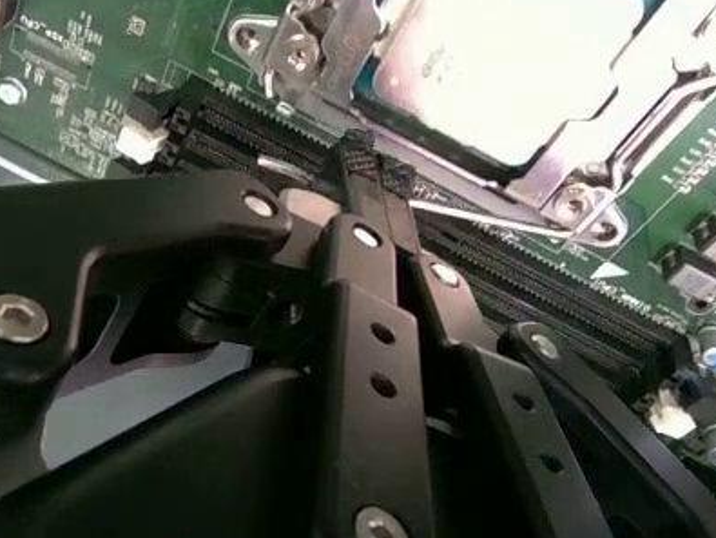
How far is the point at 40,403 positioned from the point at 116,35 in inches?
4.74

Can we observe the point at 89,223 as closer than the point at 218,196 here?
Yes

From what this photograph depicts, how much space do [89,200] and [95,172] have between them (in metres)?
0.112

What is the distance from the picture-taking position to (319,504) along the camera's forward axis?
6.4 centimetres

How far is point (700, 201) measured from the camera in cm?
16.4

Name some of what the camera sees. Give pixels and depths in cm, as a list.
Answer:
- cover (551, 171): 15.8 cm
- thin bright rod (526, 229): 17.1 cm

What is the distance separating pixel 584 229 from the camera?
0.168 m

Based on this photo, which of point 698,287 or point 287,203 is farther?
point 698,287

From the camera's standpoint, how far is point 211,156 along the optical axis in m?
0.175

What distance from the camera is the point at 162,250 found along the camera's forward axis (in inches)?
3.66

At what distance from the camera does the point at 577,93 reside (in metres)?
0.146

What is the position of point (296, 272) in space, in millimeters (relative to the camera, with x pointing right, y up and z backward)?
(-10, 0, -113)

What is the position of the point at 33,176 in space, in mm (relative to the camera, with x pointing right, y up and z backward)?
(-89, 25, -189)

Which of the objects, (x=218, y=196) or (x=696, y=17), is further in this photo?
(x=696, y=17)

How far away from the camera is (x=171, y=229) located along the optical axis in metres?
0.094

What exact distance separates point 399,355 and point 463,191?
0.294 ft

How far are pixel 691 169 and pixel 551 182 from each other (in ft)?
0.098

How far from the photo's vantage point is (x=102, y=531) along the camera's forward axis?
2.33 inches
